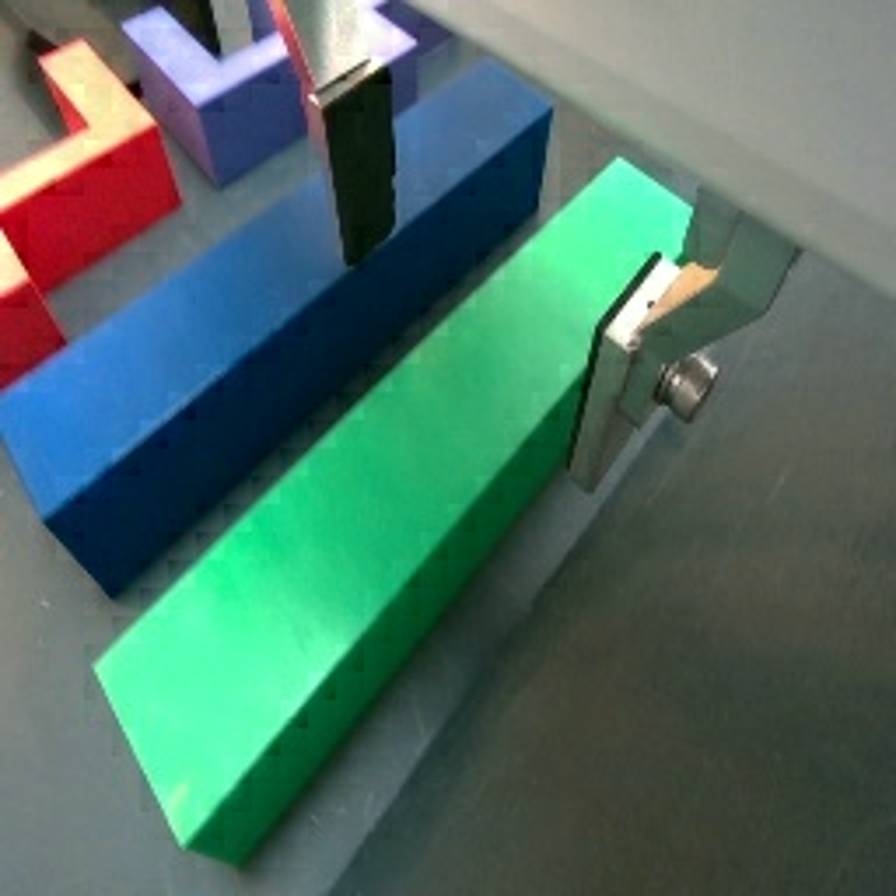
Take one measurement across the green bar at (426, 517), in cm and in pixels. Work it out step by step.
Actual size ≈ 5.2 cm
Edge pixels: (326, 437), (482, 562)
Size in the image = √((482 − 326)² + (562 − 437)²) = 200 px
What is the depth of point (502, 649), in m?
0.145
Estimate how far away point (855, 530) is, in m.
0.105
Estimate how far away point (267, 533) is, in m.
0.131
